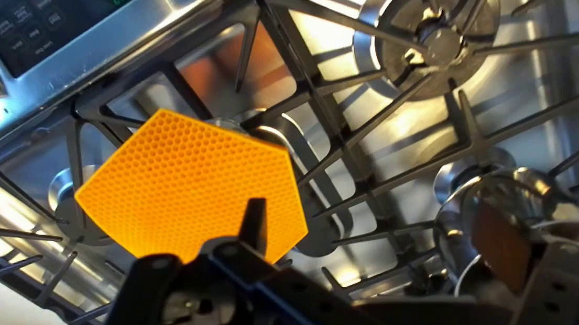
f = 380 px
Which of the two, the surface at (x=328, y=111) or the surface at (x=454, y=179), is further from the camera?
Answer:
the surface at (x=454, y=179)
The surface at (x=27, y=316) or the control panel at (x=58, y=14), which one's closer?
Answer:
the control panel at (x=58, y=14)
What's the camera depth reading for the surface at (x=467, y=83)?
Answer:
44.6 cm
